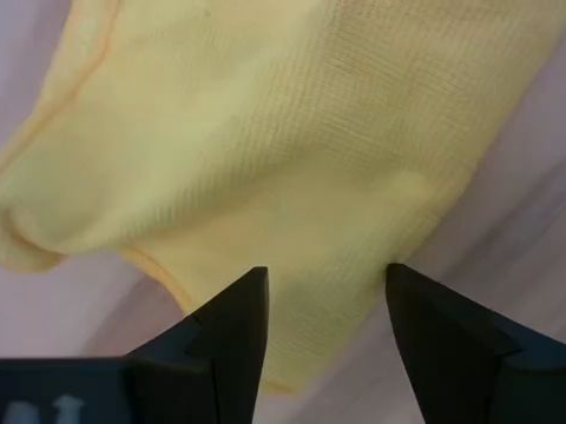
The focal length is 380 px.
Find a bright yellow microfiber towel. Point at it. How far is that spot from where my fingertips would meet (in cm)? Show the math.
Where the fingertips would meet: pixel (325, 282), depth ≈ 11.0 cm
Bright yellow microfiber towel: pixel (254, 133), depth ≈ 10.5 cm
Forward = object depth − fingertip depth = 10.5 − 11.0 = -0.5 cm
Right of the fingertips ≈ -2.0 cm
Down from the fingertips ≈ -4.2 cm
Total distance = √(forward² + right² + down²) = √((-0.5)² + (-2.0)² + (-4.2)²) = 4.7 cm
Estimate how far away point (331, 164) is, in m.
0.110
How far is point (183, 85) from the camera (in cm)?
12.1
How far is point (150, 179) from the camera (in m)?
0.120
